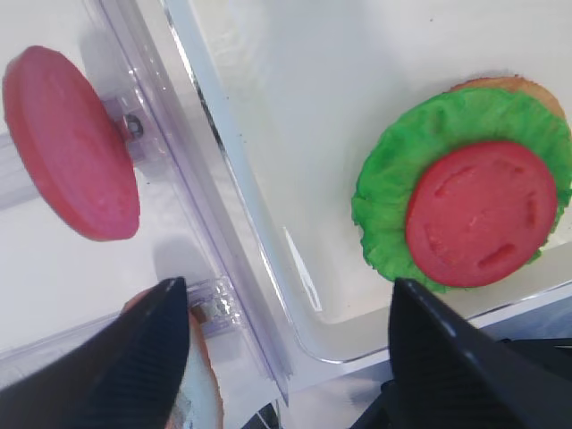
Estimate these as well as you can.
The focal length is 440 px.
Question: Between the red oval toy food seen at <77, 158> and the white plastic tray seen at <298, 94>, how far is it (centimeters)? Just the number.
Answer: 11.2

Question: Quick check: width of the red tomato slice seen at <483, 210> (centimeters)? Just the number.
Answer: 7.8

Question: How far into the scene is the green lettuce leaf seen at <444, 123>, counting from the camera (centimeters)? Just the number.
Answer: 21.7

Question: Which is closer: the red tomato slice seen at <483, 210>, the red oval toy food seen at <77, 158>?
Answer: red oval toy food

